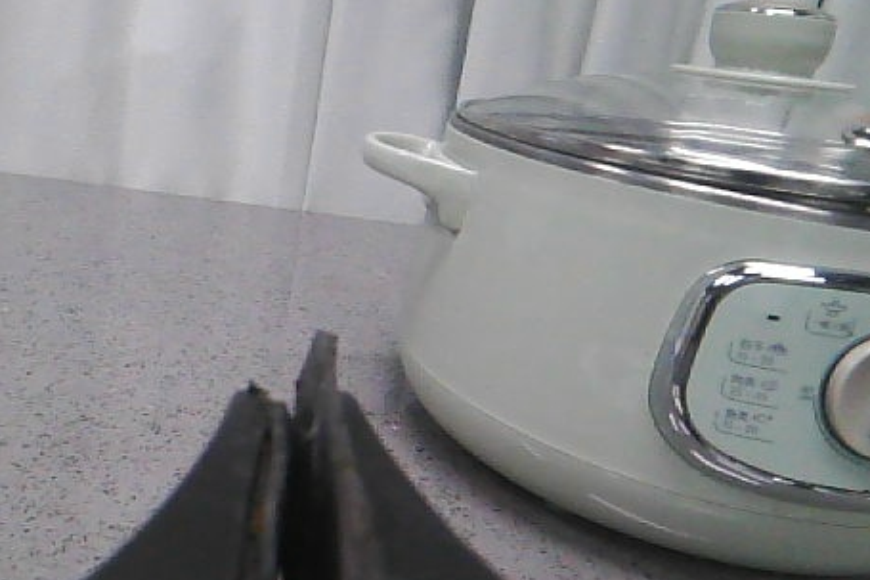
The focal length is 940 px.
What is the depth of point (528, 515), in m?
0.348
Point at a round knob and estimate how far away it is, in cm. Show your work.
Pixel: (771, 35)
Opposite edges: (767, 74), (774, 4)
Apparent span = sqrt((774 - 767)^2 + (74 - 4)^2) = 70 px
True span ≈ 2.7 cm
Depth = focal length * true span / apparent span = 940 * 2.7 / 70 = 36.3 cm
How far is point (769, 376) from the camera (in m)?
0.287
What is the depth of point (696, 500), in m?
0.304
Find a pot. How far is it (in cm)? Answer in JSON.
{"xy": [649, 347], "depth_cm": 30.3}
